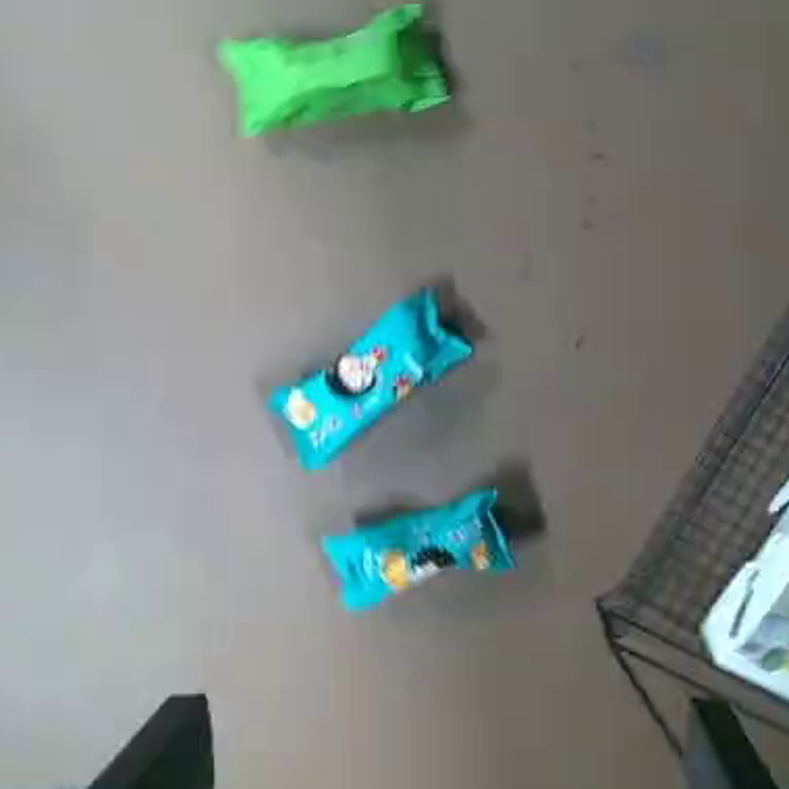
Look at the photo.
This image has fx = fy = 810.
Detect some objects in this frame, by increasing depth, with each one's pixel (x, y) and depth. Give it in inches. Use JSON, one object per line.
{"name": "green snack packet", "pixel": [393, 63], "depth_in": 18.1}
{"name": "blue plastic package", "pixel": [410, 347], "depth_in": 19.5}
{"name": "blue plastic package", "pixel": [374, 563], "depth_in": 20.2}

